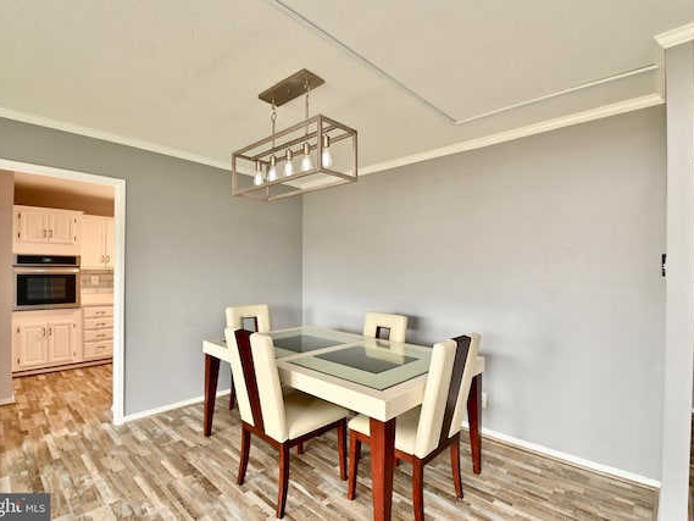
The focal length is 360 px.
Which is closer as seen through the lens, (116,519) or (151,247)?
(116,519)

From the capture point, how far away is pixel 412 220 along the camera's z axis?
3.46 metres

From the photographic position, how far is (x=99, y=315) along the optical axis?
509 cm

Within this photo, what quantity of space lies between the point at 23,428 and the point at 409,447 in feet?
10.7

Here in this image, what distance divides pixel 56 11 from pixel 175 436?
284 cm

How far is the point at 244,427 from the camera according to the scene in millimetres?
2280

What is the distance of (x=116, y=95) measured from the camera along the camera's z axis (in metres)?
2.38

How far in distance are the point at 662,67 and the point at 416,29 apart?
1.37m

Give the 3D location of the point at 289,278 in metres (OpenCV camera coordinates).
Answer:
(-0.71, 0.23, 4.47)

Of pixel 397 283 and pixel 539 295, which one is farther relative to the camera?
pixel 397 283

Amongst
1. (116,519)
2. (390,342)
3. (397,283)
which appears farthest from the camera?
(397,283)

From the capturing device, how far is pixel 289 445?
2.02m

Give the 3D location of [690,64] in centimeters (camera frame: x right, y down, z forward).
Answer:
(158, -90, 160)

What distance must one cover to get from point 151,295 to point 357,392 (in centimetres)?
244

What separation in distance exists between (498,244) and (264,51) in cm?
217

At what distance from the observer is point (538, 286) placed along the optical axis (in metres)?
2.66

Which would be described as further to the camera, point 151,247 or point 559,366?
point 151,247

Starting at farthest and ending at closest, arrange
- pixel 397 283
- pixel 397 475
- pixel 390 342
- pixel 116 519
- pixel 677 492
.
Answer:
1. pixel 397 283
2. pixel 390 342
3. pixel 397 475
4. pixel 116 519
5. pixel 677 492

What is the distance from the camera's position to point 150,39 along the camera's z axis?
1.78 metres

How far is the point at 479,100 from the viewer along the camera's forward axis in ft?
7.68

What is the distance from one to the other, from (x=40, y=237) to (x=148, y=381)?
2.87 m

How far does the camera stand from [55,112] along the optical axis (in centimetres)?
267

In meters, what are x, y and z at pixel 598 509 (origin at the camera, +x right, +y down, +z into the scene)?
(1.43, 1.41, 1.98)
